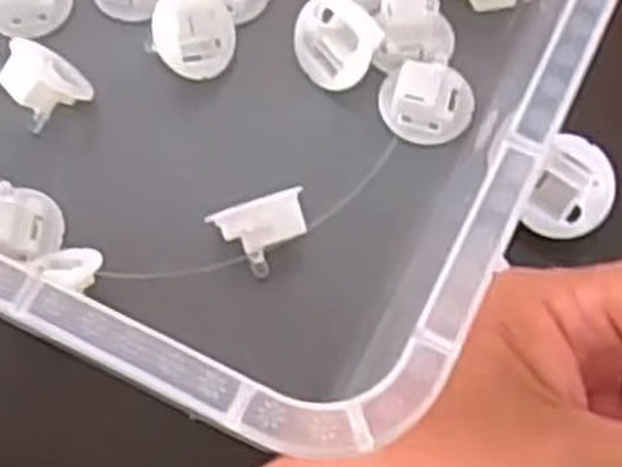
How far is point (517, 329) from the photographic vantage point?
9.00 inches

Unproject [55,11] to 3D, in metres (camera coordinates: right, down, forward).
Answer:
(-0.097, -0.084, 0.382)

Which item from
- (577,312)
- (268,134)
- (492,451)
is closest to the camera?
(492,451)

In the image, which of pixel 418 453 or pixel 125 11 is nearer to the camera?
pixel 418 453

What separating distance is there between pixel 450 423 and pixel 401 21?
19.2 cm

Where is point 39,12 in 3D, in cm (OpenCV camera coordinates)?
(-10.2, -8.3, 37.8)

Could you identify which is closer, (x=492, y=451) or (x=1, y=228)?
(x=492, y=451)

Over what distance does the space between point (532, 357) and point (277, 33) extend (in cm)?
19.6

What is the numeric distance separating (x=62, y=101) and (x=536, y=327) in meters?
0.199

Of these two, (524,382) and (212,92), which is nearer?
(524,382)

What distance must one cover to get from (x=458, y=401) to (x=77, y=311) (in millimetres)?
83

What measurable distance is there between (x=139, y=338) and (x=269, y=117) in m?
0.205

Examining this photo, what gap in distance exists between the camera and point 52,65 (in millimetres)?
363

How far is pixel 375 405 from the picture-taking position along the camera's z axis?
175mm

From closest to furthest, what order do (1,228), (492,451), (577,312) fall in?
(492,451) → (577,312) → (1,228)

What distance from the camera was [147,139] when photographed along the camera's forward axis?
373 millimetres

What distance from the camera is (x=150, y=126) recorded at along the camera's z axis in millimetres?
374

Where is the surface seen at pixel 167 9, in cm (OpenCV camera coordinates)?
(-5.1, -7.9, 35.8)

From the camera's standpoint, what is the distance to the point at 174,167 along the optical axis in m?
0.372

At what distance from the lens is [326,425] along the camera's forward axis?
0.173 metres

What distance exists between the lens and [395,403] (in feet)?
0.578

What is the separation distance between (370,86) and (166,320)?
0.367ft

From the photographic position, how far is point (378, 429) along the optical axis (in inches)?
6.88
